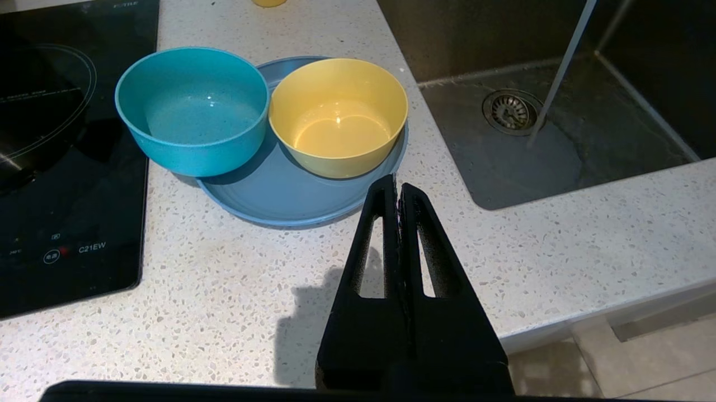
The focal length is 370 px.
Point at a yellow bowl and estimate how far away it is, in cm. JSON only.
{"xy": [339, 99], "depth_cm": 36.2}
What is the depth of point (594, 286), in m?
0.282
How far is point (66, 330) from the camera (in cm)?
26.6
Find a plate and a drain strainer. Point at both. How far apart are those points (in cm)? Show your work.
Plate: pixel (274, 194), depth ≈ 32.1 cm
Drain strainer: pixel (510, 105), depth ≈ 66.3 cm
Offset across the image ≈ 39.1 cm
Depth offset = 66.3 - 32.1 = 34.2 cm
Total distance = √(offset across the image² + depth offset²) = √(39.1² + 34.2²) = 51.9 cm
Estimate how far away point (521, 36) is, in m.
0.632
